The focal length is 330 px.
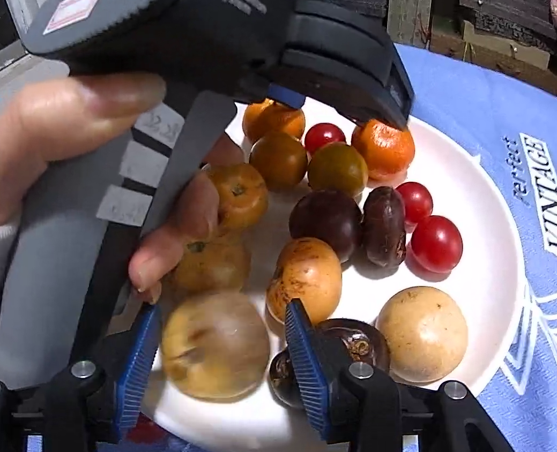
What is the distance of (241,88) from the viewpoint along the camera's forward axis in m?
0.083

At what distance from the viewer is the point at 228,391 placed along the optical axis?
117mm

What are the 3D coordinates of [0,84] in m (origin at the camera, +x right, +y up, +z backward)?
(-1.019, 0.548, -0.828)

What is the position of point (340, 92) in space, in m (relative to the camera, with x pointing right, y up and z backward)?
(0.019, 0.038, -0.089)

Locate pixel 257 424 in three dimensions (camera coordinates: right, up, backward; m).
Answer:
(-0.006, -0.081, -0.118)

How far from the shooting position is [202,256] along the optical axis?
14.5 cm

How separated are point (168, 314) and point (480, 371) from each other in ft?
0.483

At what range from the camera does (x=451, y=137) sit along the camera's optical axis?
0.273m

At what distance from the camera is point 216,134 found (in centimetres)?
10.6

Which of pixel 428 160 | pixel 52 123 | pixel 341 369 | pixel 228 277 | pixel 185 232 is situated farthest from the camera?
pixel 428 160

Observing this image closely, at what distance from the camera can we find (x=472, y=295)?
156mm

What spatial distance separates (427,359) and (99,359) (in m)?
0.120

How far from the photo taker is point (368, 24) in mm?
74

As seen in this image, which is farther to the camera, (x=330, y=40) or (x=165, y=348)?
(x=165, y=348)

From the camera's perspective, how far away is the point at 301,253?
0.144 m

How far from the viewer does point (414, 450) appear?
11.9 centimetres

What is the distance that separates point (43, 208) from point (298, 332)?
84mm

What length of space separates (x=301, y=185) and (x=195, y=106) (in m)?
0.142

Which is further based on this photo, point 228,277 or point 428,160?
point 428,160

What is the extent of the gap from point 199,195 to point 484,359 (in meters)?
0.137

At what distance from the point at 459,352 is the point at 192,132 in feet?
0.441

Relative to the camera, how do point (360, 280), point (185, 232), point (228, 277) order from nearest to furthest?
1. point (185, 232)
2. point (228, 277)
3. point (360, 280)

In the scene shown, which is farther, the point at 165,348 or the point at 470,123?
the point at 470,123
